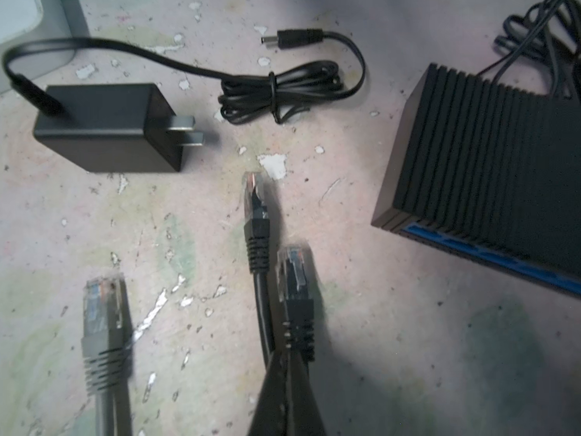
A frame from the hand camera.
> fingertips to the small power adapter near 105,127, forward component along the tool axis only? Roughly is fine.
5 cm forward.
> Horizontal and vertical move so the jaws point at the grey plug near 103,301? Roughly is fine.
8 cm left and 0 cm up to line up with the grey plug near 103,301.
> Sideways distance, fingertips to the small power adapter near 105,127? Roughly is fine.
About 7 cm left.
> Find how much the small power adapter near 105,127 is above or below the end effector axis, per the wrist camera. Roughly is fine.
Target offset 7 cm up.
